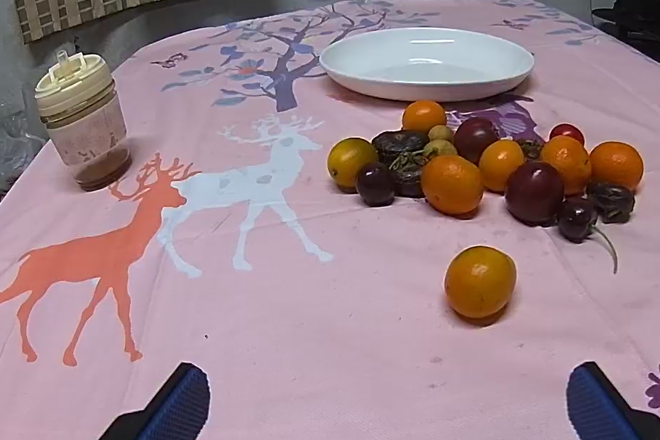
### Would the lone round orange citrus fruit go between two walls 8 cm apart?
yes

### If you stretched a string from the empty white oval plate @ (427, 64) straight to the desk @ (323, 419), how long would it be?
around 47.3 cm

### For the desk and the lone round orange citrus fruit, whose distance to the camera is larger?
the lone round orange citrus fruit

